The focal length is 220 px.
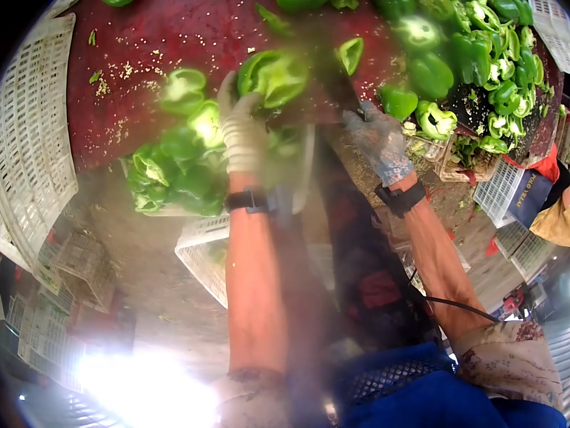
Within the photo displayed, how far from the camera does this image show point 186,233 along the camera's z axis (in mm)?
724

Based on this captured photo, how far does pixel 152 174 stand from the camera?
39.5cm

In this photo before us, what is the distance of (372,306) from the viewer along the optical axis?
335 millimetres

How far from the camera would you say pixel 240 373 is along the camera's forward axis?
0.17 metres

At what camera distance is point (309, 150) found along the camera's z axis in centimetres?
47.4

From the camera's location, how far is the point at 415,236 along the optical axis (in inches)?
10.41

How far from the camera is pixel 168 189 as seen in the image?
1.523ft

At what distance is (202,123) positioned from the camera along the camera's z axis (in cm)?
33.7
